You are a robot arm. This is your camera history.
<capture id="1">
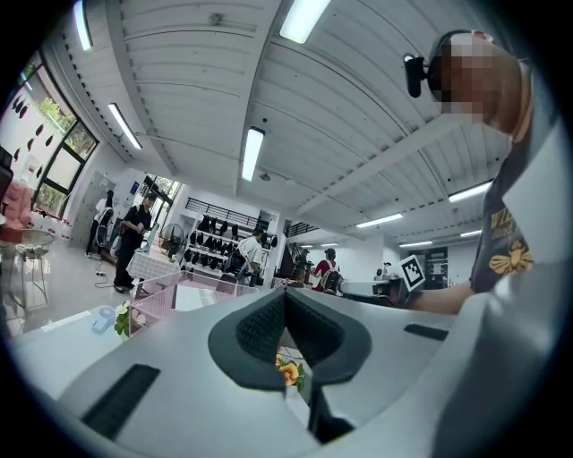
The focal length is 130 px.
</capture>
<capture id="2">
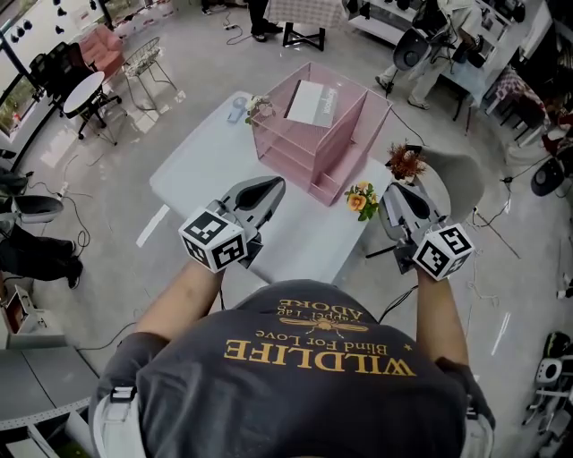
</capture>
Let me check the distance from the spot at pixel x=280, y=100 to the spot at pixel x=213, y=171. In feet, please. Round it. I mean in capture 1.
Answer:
Around 8 ft, point to point.
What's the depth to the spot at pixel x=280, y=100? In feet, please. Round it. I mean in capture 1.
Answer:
I'd say 4 ft.
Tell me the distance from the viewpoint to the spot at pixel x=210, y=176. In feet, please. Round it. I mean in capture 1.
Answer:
About 10 ft from the camera.
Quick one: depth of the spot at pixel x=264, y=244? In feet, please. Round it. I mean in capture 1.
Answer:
Somewhere near 11 ft.
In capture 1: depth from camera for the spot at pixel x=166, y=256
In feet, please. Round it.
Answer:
That's 7 ft.
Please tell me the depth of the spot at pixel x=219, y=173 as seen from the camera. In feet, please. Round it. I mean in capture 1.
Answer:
Approximately 10 ft.
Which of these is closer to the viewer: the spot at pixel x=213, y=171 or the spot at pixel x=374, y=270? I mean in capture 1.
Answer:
The spot at pixel x=213, y=171 is closer to the camera.
